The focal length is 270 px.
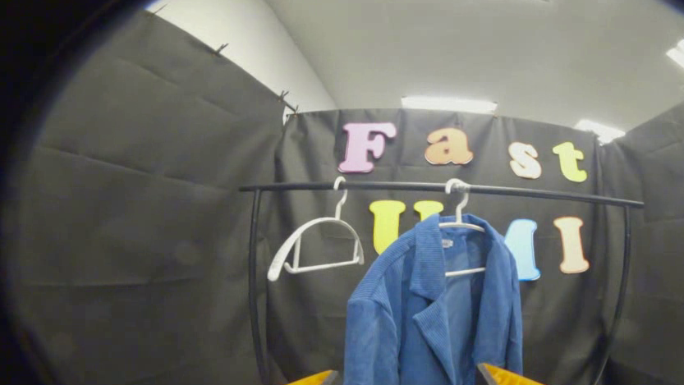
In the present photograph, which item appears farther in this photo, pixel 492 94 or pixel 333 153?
pixel 492 94

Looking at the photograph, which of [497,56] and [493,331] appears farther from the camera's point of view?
[497,56]

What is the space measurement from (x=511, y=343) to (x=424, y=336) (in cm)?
32.0

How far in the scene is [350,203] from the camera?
4.320 ft

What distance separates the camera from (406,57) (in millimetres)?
2555

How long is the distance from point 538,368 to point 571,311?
1.255 ft

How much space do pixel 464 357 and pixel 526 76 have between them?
3.254 metres

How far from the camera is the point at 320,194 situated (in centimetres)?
133.6

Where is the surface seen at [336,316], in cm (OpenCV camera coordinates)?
(-4.8, 60.9, 103.4)

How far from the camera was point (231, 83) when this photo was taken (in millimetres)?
1179

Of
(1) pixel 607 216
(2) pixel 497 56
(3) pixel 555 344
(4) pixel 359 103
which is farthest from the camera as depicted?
(4) pixel 359 103

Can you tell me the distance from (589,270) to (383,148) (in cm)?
134.1

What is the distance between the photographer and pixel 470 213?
3.744 ft

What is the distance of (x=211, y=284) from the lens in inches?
34.86

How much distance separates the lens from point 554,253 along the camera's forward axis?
912mm

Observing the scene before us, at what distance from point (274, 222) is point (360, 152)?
0.613m

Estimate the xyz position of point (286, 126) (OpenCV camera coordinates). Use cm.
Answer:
(-36.0, -47.4, 157.1)

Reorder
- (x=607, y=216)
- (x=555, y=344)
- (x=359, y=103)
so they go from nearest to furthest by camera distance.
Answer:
(x=555, y=344), (x=607, y=216), (x=359, y=103)

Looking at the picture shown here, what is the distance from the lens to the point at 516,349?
40.1cm

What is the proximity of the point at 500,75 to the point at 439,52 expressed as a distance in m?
0.789

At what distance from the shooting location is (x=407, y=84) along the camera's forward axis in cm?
308.4

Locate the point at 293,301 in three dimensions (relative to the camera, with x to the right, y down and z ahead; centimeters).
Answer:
(-24.5, 55.0, 109.5)

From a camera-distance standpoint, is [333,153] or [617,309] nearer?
[617,309]
